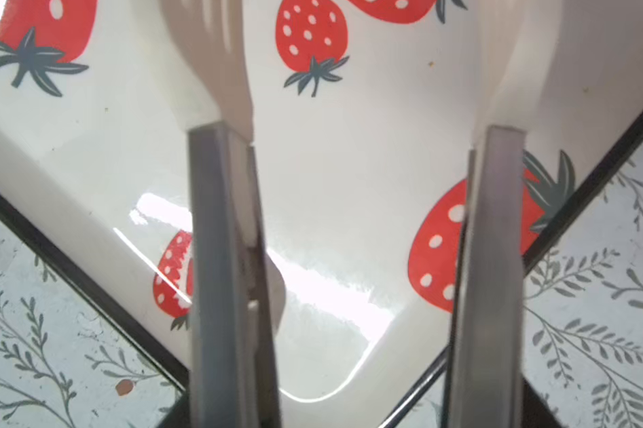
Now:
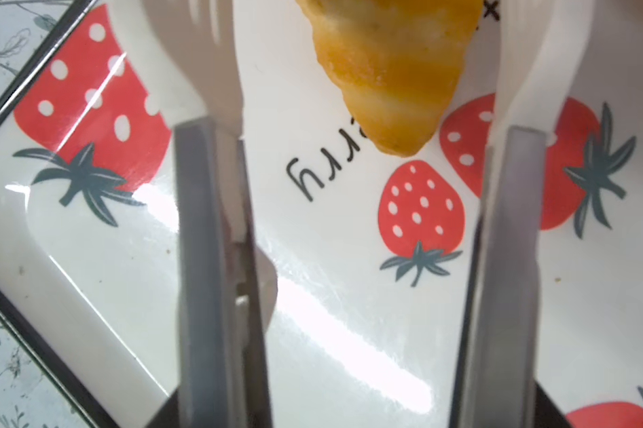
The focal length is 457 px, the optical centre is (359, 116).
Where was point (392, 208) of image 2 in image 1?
[287, 30]
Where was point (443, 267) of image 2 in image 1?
[336, 74]
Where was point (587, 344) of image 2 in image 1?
[465, 117]
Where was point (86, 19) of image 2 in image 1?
out of view
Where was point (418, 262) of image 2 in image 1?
[315, 73]
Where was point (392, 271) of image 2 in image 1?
[295, 87]
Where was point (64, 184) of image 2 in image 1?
[14, 67]
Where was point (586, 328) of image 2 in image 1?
[462, 102]
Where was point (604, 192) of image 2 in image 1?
out of view
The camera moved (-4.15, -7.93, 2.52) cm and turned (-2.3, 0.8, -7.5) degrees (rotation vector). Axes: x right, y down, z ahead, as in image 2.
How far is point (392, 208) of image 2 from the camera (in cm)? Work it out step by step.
Match in image 1: (287, 30)
Lens distortion: small, but non-square pixels can throw off triangulation
Depth ~ 17.2 cm
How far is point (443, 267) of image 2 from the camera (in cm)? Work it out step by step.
Match in image 1: (336, 74)
Lens distortion: small, but non-square pixels can throw off triangulation
Depth ~ 17.1 cm
